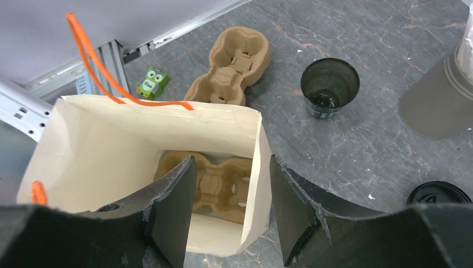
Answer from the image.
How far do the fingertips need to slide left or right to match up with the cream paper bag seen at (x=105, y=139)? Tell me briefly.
I'd say 16.2 cm to the left.
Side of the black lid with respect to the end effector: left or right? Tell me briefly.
Right, that's it.
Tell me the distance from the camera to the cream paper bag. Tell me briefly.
30.2 cm or so.
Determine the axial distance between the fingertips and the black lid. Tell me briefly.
About 8.7 cm.
